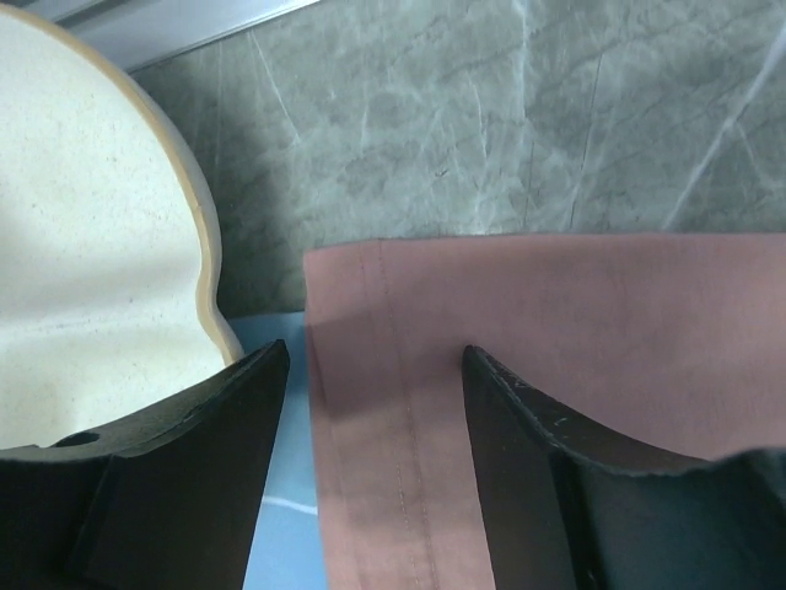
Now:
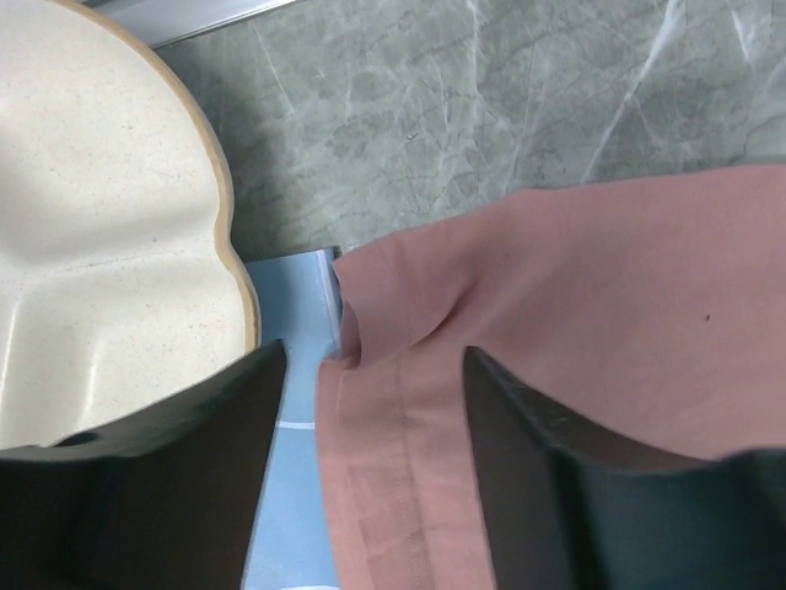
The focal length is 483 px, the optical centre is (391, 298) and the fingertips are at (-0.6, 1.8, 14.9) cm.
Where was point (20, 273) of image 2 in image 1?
out of view
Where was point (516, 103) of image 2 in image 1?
[575, 132]
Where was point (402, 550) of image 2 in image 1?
out of view
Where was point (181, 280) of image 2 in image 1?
[165, 343]
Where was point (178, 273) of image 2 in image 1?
[160, 337]
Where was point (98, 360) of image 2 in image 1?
[85, 418]
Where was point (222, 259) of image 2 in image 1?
[205, 328]
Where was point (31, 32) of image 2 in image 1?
[2, 51]
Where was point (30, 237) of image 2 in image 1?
[5, 285]
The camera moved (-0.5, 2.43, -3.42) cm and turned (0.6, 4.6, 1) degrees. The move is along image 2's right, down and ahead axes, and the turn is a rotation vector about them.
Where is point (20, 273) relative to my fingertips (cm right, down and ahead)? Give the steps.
Match in image 1: out of view, so can't triangulate
Depth: about 18.9 cm
Right of the camera: about -14.8 cm
Down from the camera: about -1.0 cm
Offset = (right, down, depth) - fingertips = (-14.8, -1.0, 18.9) - (-0.6, 1.8, 14.9) = (-14.2, -2.8, 4.0) cm
Is that point where the fingertips would close? no
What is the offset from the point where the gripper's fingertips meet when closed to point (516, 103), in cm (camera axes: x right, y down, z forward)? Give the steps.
Match in image 1: (575, 132)
Lens distortion: small
With the camera's turn undone = (575, 132) rotated by (-0.6, -4.6, -1) degrees = (529, 139)
Shift in y = 139 - 103 = 36 px
Pixels from centre = 139 - 298 = -159 px
Depth = (focal length * move down - pixels from centre * move ahead) / shift = (483 * 2.43 - (-159) * (-3.42)) / 36 = (1173.69 - 543.78) / 36 = 629.91 / 36 = 17.5 cm
Right of the camera = (x - centre x) * depth / focal length = (516 - 391) * 17.5 / 483 = 4.5 cm
Down from the camera = (y - centre y) * depth / focal length = (103 - 298) * 17.5 / 483 = -7.1 cm
Offset = (right, down, depth) - fingertips = (4.5, -7.1, 17.5) - (-0.6, 1.8, 14.9) = (5.1, -8.9, 2.6) cm
Is that point where the fingertips would close? no
